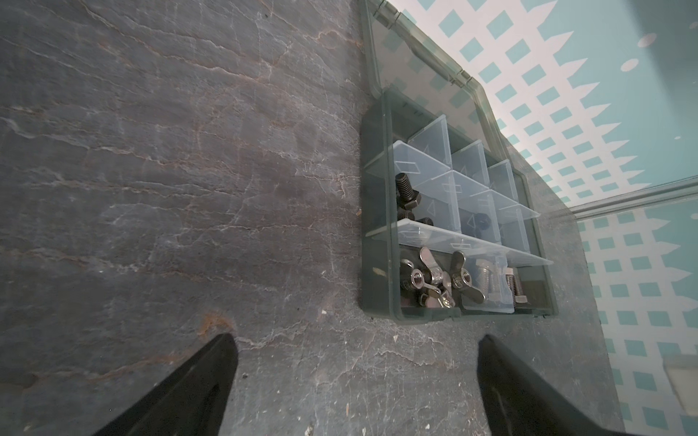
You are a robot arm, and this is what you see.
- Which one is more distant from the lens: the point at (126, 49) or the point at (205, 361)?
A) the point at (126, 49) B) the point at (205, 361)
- A
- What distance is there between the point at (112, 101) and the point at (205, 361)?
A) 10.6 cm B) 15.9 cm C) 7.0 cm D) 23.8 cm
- B
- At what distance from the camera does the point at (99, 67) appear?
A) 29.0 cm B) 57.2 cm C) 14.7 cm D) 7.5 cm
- C
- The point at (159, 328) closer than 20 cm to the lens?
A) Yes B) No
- A
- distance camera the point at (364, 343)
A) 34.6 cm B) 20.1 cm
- B
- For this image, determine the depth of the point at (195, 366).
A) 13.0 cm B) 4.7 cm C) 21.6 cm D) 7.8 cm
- D
